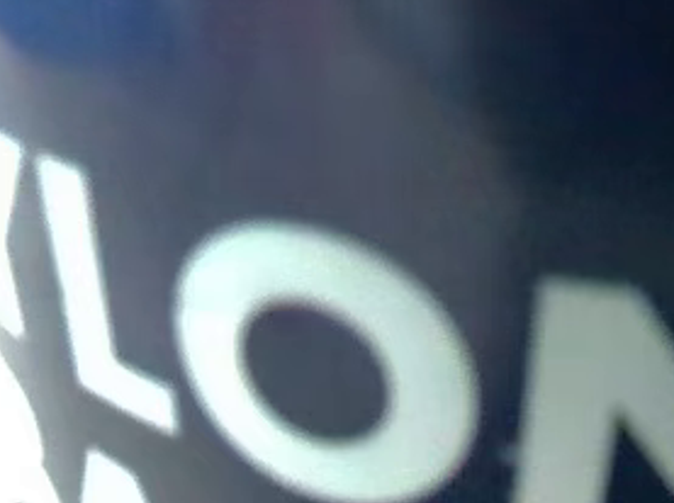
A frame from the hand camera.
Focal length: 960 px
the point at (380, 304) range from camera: 1.6 inches
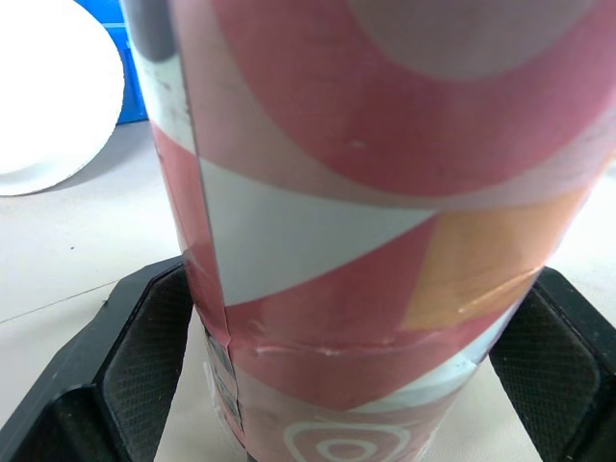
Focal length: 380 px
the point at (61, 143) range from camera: 7.4 inches
